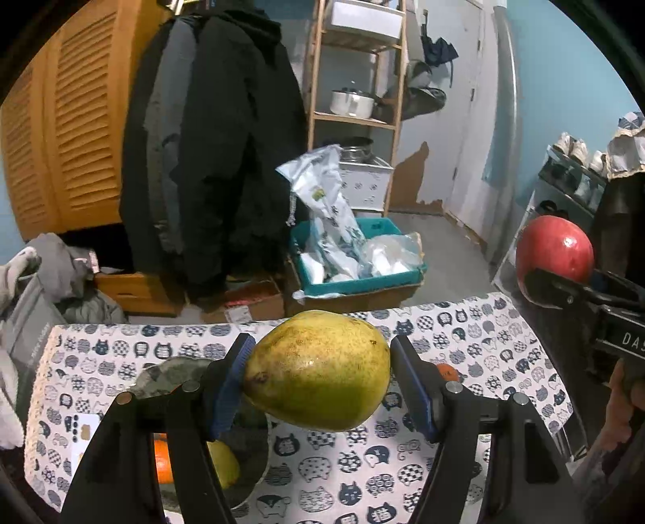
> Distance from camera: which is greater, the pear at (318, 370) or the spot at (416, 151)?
the spot at (416, 151)
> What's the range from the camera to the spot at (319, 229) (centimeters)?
60.2 cm
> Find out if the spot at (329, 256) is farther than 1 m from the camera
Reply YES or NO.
NO
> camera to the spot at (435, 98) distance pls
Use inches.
25.0 in
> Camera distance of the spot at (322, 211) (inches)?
22.1 in
